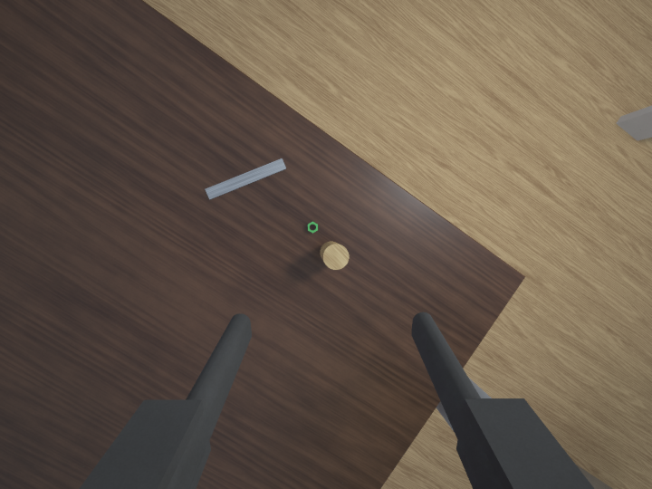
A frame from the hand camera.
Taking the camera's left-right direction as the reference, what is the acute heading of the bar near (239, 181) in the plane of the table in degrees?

23 degrees.

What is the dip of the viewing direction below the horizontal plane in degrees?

85 degrees.

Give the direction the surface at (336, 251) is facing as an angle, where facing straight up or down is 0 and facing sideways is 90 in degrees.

0 degrees.

